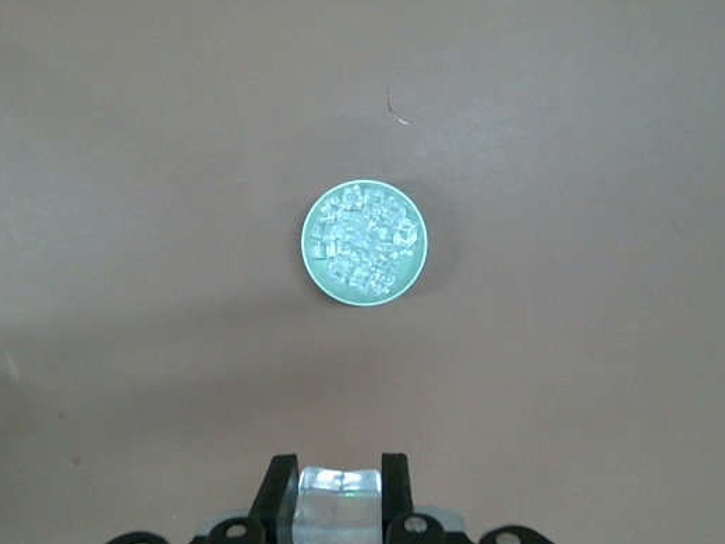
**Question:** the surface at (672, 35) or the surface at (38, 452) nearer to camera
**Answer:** surface at (672, 35)

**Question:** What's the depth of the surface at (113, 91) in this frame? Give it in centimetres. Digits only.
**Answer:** 61.8

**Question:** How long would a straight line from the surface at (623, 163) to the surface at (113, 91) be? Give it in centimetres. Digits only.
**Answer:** 58.4

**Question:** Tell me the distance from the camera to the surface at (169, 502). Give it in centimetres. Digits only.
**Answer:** 68.1

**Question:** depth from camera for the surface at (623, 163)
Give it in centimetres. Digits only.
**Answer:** 60.6

